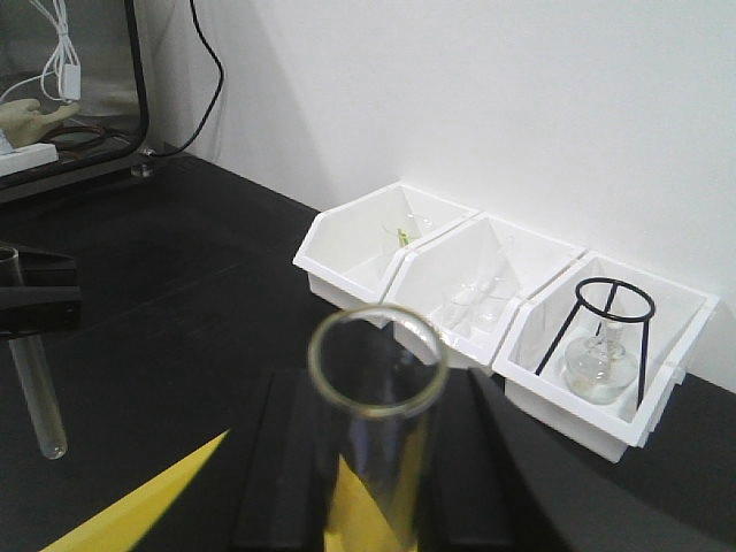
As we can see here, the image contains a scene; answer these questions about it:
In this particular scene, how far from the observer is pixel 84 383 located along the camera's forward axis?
642 mm

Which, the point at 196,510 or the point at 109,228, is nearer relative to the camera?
the point at 196,510

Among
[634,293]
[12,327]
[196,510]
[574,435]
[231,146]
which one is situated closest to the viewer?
[196,510]

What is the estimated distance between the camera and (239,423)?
9.3cm

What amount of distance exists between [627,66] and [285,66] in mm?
575

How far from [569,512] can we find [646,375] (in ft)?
2.03

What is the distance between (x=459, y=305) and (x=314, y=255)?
0.711 feet

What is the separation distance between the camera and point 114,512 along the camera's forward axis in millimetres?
467

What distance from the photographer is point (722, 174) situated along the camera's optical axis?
0.62m

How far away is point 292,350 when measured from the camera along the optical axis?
714 mm

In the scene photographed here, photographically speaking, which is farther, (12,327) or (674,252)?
(674,252)

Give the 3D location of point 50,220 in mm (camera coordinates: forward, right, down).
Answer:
(981, -546, -63)

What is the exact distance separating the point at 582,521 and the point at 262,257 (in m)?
0.87

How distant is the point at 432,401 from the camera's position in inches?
3.30

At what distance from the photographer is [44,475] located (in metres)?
0.53

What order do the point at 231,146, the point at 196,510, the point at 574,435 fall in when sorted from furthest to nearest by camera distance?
the point at 231,146 → the point at 574,435 → the point at 196,510

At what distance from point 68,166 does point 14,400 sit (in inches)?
22.97

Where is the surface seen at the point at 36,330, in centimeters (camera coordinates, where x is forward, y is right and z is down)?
(28.6, -16.6, 3.7)

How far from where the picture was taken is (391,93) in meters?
0.87

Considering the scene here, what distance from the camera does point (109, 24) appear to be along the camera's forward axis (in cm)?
100.5

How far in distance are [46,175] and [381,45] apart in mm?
655

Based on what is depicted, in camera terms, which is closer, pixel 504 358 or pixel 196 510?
pixel 196 510

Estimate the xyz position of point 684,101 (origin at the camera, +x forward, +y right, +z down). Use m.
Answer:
(0.619, 0.342, -0.168)
